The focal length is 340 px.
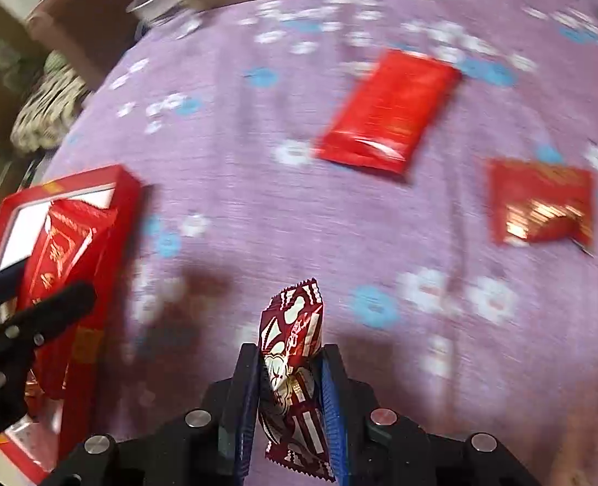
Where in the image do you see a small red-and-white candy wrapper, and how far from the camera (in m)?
(293,372), 0.104 m

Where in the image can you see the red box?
(114,219)

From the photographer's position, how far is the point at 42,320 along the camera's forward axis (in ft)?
0.363

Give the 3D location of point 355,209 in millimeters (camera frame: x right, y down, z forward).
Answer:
(35, -21, 206)

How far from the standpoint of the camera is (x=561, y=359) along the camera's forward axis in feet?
0.437

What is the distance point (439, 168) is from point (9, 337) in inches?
9.48

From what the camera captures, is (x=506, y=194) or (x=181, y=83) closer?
(x=506, y=194)

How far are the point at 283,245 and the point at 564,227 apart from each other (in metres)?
0.172

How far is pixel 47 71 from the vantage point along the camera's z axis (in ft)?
6.253

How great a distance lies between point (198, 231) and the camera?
0.239 m

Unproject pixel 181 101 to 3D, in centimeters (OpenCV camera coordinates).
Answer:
(-12.0, -14.9, 31.5)

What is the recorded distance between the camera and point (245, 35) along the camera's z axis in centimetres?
32.7

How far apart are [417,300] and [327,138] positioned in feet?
0.394

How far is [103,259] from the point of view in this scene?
22.3 cm

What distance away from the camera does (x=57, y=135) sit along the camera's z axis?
1.598m

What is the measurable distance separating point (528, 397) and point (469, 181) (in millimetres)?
130

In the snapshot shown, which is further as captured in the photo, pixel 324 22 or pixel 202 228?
pixel 324 22

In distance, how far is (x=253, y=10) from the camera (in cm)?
35.4
